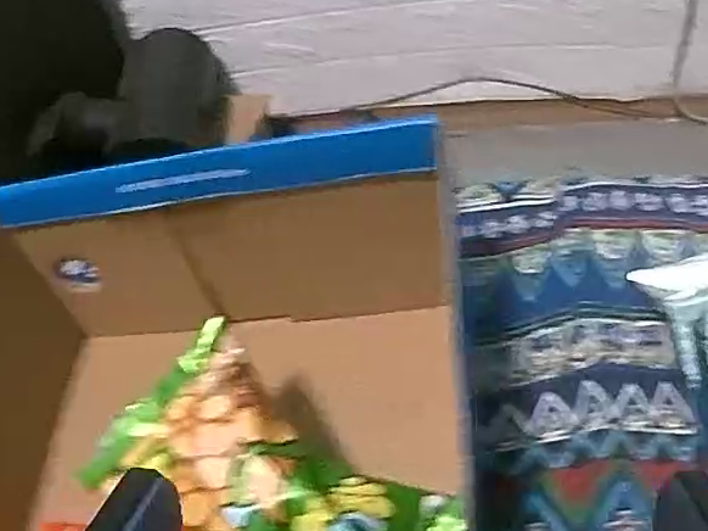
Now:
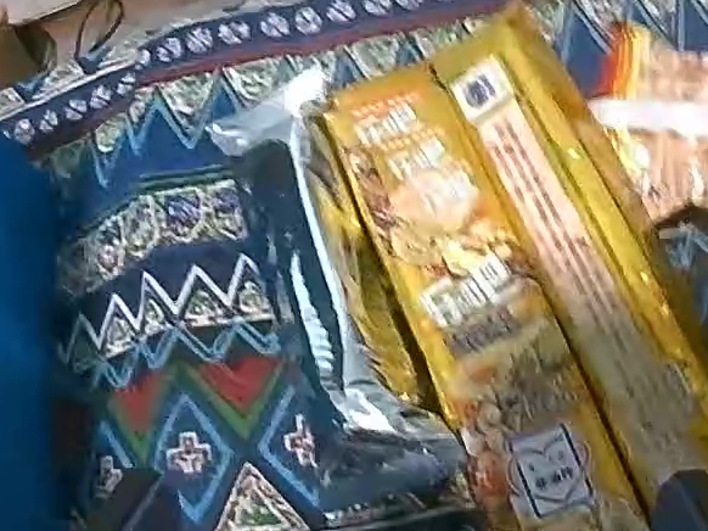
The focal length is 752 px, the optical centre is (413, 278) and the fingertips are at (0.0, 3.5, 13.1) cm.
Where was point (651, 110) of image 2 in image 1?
out of view
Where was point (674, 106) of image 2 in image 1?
out of view
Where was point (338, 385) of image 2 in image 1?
out of view
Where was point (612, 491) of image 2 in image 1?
out of view
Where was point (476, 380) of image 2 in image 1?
out of view
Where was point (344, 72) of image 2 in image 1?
out of view
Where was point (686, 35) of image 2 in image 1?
out of view
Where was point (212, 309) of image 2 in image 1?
[644, 419]
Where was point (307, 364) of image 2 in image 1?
out of view
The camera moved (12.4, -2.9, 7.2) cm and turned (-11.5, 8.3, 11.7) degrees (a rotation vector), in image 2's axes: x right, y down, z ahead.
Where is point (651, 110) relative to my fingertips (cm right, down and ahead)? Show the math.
Match in image 1: out of view, so can't triangulate
Estimated depth ≈ 23.9 cm
Right of the camera ≈ 8.0 cm
Down from the camera ≈ -5.6 cm
Offset = (right, down, depth) − fingertips = (8.0, -5.6, 23.9) − (0.0, 3.5, 13.1) = (8.0, -9.1, 10.8) cm
Between the fingers? no
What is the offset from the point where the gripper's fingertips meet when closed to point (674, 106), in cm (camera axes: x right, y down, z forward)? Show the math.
Match in image 1: out of view, so can't triangulate
Estimated depth ≈ 23.4 cm
Right of the camera ≈ 8.7 cm
Down from the camera ≈ -5.7 cm
Offset = (right, down, depth) − fingertips = (8.7, -5.7, 23.4) − (0.0, 3.5, 13.1) = (8.7, -9.2, 10.3) cm
Between the fingers? no
